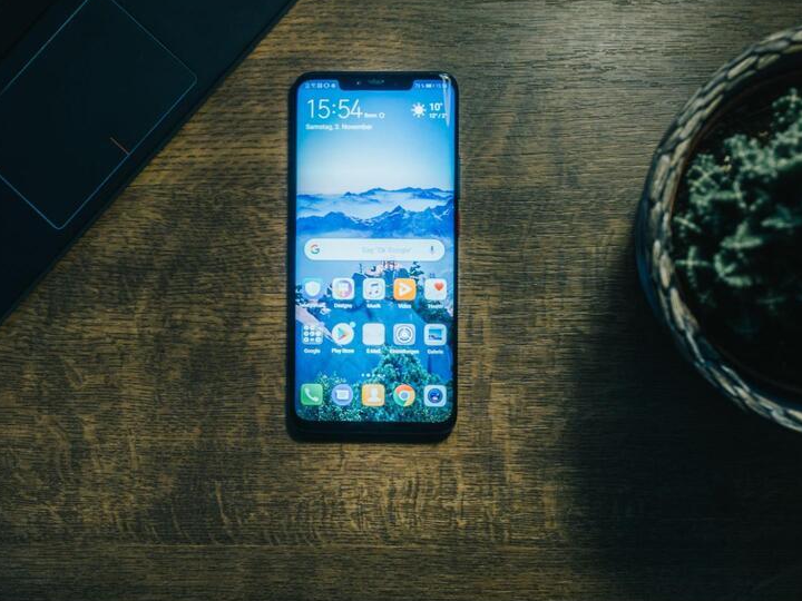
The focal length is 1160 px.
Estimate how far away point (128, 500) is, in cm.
49.9
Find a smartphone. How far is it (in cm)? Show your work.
Position in the image: (373, 256)
Edges: (370, 436), (373, 72)
Apparent size = sqrt((373 - 370)**2 + (436 - 72)**2) = 364 px
Real size ~ 15.7 cm
Distance from the camera = focal length * real size / apparent size = 1160 * 15.7 / 364 = 50.0 cm
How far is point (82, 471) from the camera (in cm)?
50.1
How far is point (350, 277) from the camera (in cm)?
50.2
